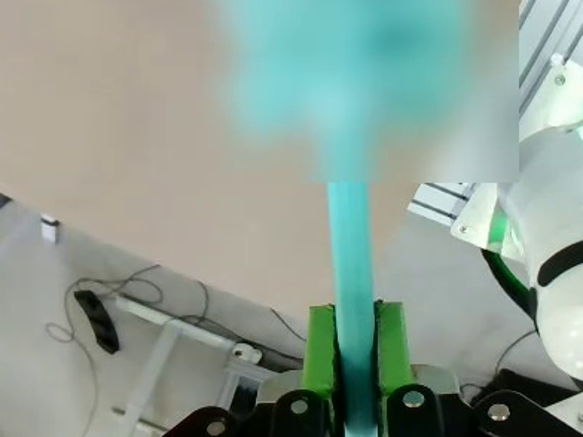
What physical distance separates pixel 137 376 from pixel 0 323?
2.589 ft

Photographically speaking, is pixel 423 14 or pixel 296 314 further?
pixel 296 314

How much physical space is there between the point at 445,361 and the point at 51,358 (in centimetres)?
191.3

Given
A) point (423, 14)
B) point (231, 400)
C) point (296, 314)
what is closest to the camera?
point (423, 14)

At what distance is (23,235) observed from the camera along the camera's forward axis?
1.99m

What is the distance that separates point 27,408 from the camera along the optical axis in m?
3.05

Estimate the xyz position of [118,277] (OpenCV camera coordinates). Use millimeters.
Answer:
(-658, 228, 1978)

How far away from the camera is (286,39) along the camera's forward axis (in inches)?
4.36

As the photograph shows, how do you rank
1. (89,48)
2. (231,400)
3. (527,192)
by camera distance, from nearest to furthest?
(89,48)
(527,192)
(231,400)

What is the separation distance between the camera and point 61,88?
453 mm

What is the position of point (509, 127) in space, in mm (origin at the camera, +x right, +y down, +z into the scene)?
(230, -95, 534)

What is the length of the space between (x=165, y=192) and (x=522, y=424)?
0.44 m

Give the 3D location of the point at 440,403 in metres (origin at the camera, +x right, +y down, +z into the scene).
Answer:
(0.031, 0.040, 0.108)

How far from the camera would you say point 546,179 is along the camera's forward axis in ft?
1.57

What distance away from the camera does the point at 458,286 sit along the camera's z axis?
1610 mm

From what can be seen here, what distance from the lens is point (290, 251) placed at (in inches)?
20.15

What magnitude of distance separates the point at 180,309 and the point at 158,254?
151.2cm

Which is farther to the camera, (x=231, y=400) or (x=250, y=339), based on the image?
(x=250, y=339)

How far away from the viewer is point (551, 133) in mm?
507

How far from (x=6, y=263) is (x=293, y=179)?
2.10m

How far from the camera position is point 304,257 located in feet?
1.68

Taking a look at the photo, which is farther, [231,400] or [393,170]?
[231,400]

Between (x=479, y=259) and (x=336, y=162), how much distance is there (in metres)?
1.52
